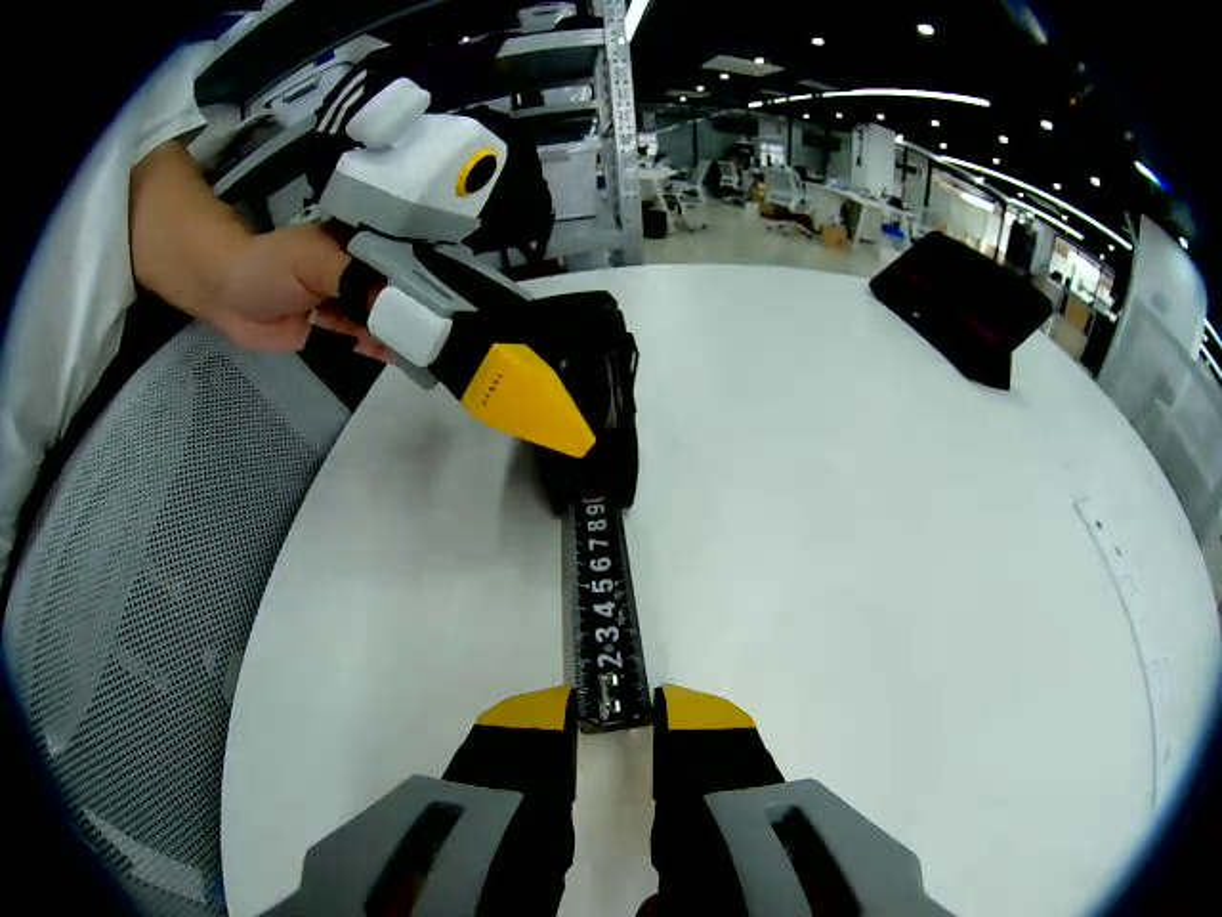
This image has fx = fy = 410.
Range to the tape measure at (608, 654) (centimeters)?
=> It's roughly 11.8 cm from the lens.
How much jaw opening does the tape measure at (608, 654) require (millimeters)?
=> That'd be about 21 mm.
